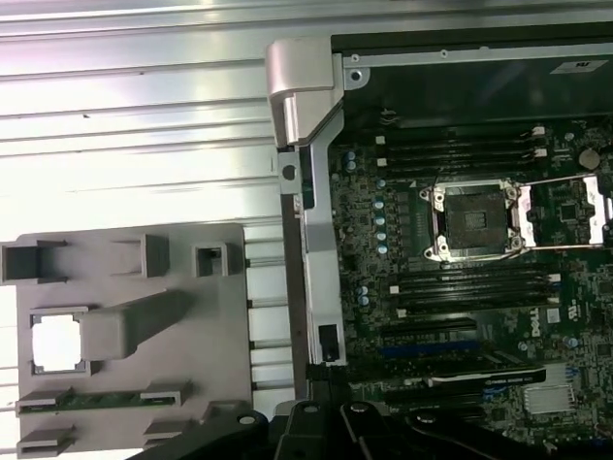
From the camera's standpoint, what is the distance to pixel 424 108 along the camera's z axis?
316 millimetres

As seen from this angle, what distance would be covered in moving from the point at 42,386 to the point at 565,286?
0.51 metres

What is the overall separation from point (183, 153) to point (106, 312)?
0.640 feet

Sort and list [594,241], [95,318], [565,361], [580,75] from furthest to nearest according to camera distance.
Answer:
[565,361], [594,241], [580,75], [95,318]

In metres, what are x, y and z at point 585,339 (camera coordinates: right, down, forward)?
(0.265, 0.104, 0.360)

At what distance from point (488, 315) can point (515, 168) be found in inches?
5.60

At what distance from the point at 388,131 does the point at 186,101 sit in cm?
20.0

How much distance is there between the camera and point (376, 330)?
35.5 cm

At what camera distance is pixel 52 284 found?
361mm

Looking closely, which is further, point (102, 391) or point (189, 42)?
point (189, 42)

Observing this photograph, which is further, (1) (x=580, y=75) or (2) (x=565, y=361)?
(2) (x=565, y=361)

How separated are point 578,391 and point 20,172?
576mm

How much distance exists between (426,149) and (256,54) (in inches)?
7.57

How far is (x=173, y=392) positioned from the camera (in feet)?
1.10

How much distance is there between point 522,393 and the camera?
0.35 meters

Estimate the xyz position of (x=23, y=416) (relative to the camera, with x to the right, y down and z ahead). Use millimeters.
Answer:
(-265, 175, 353)

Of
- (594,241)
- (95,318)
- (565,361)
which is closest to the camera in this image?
(95,318)

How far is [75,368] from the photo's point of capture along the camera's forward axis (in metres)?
0.35

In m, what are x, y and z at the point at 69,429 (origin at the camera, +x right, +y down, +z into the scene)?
(-0.222, 0.186, 0.351)

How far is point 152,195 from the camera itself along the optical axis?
0.37m

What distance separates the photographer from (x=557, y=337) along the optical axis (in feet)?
1.18

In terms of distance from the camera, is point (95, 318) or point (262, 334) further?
point (262, 334)

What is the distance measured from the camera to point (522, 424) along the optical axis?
13.96 inches
